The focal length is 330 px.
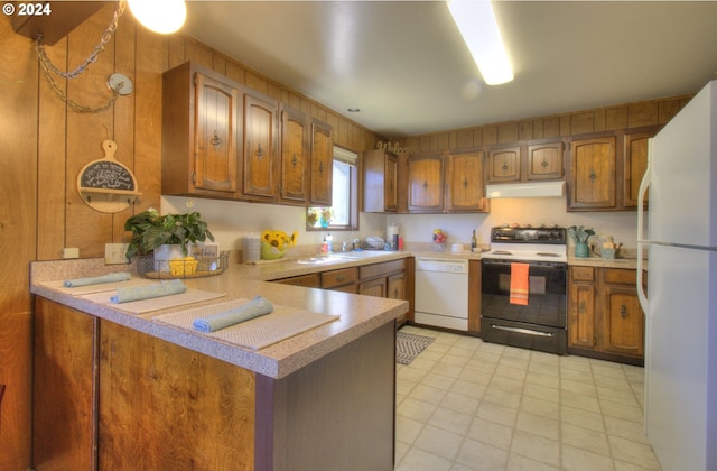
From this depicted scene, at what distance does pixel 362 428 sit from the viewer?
1110 millimetres

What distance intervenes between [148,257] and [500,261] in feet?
9.82

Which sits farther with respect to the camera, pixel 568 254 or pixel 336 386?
pixel 568 254

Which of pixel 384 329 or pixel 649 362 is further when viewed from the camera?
pixel 649 362

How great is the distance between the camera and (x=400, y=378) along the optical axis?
2533 mm

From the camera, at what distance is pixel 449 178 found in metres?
3.89

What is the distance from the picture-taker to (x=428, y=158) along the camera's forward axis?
158 inches

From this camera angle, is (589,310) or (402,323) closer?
(589,310)

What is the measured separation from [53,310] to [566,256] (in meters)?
3.99

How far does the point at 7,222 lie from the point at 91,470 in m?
1.13

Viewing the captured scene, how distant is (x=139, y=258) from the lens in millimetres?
1846

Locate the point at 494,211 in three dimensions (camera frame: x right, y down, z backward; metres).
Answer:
(1.63, -0.29, -3.93)

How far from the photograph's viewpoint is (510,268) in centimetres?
323

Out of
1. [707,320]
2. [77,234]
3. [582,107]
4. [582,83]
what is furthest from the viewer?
[582,107]

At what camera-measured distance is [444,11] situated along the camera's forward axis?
1.87m

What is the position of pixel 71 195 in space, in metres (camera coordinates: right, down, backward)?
(-1.46, -0.20, -1.67)

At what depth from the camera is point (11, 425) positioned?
1525mm

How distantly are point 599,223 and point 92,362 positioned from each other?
4190 millimetres

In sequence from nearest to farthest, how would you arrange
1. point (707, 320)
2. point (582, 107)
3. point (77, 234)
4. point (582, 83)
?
point (707, 320)
point (77, 234)
point (582, 83)
point (582, 107)

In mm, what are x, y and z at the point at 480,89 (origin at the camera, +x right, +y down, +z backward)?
(1076, -1295, -2904)

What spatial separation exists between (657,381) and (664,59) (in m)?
2.27

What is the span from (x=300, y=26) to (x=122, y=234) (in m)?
1.63

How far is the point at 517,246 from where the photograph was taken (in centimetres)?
372
